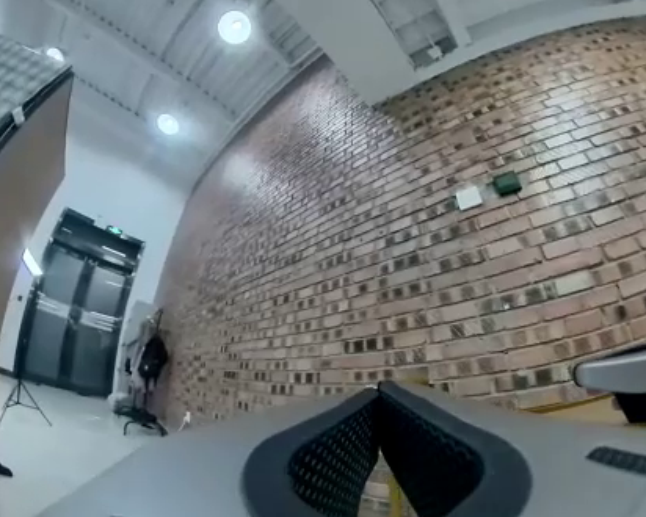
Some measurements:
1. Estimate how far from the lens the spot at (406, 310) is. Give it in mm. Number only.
802
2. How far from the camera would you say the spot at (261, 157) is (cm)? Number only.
273.8
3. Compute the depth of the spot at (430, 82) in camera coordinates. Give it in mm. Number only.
1217
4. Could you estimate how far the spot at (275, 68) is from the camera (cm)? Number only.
406.5
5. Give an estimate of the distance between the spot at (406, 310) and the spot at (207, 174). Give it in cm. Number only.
560.9
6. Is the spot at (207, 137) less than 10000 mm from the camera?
yes
